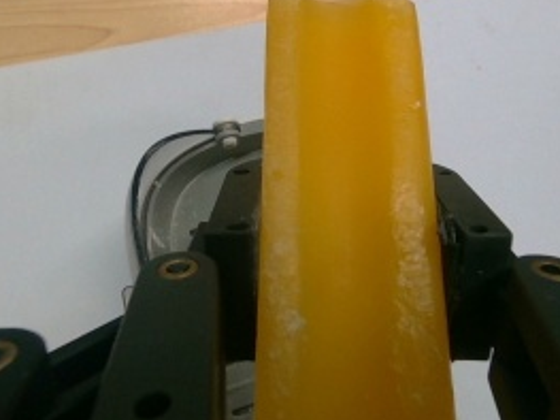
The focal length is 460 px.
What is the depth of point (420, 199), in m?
0.083
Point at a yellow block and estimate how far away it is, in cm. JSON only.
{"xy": [354, 389], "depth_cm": 7.2}
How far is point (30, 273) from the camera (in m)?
0.180
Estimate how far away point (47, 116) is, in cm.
20.2
